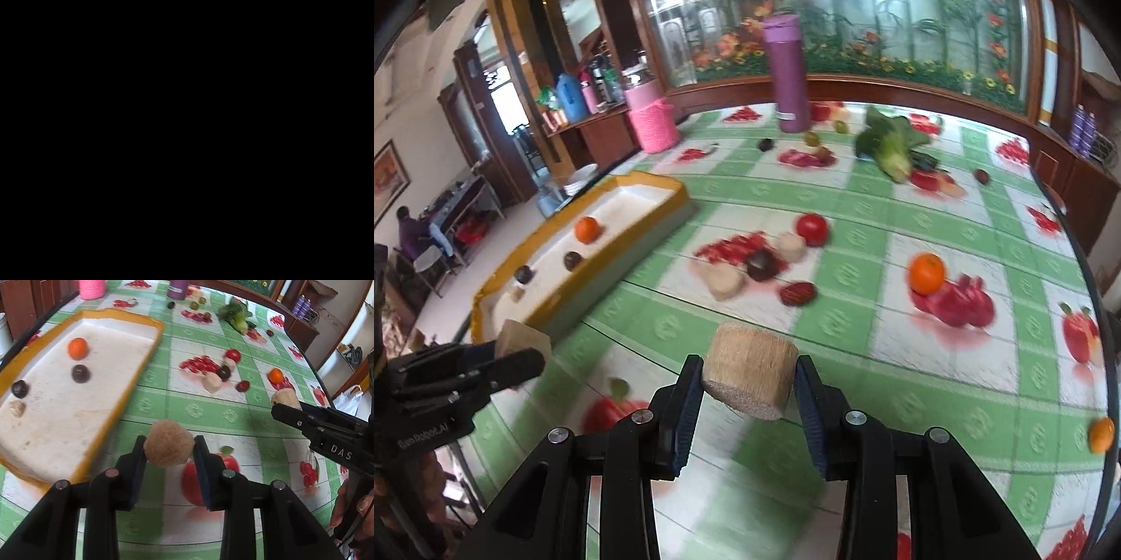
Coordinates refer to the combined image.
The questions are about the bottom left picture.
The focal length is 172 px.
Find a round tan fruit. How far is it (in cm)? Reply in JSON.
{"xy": [168, 444], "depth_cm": 9.9}
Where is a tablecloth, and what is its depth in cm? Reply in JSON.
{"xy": [200, 410], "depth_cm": 23.8}
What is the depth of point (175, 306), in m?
0.445
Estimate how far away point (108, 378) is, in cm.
23.7
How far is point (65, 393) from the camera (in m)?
0.206
